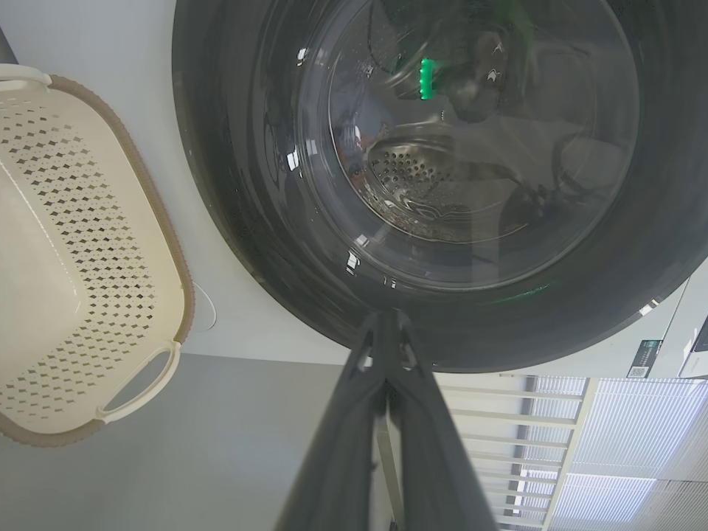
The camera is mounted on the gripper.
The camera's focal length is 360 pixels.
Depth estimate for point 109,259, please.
44.6 cm from the camera.
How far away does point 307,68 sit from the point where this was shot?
I'd estimate 30.1 cm.
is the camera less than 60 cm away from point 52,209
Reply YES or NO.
YES.
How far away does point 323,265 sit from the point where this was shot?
Estimated at 37.2 cm.
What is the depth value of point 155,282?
The depth is 44.9 cm.
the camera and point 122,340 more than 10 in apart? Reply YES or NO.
YES.
